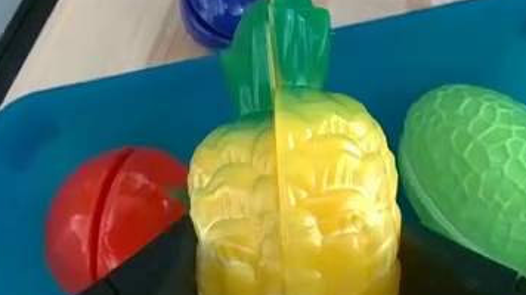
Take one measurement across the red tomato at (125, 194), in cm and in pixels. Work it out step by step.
True size ~ 4.8 cm
Edge pixels: (45, 255), (174, 159)
Size in the image = sqrt((174 - 45)**2 + (255 - 159)**2) = 161 px
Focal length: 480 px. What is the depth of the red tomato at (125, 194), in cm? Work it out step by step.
Distance from the camera = focal length * true size / size in the image = 480 * 4.8 / 161 = 14.3 cm
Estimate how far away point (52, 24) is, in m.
0.247
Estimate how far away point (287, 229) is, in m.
0.085
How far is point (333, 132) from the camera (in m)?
0.090
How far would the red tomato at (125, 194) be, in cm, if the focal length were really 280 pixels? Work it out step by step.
Distance from the camera = focal length * true size / size in the image = 280 * 4.8 / 161 = 8.3 cm
